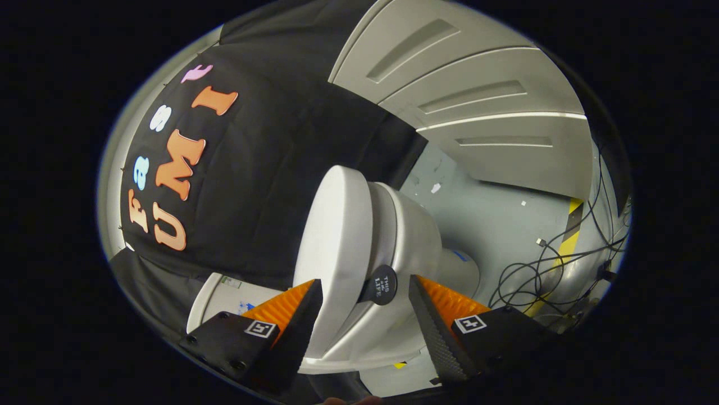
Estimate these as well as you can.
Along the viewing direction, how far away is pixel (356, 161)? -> It's 91.5 centimetres away.
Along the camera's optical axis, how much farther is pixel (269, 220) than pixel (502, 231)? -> by 42.8 centimetres
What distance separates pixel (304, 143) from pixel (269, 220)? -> ~47.8 centimetres
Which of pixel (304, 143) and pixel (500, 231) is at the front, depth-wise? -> Pixel (500, 231), it seems.
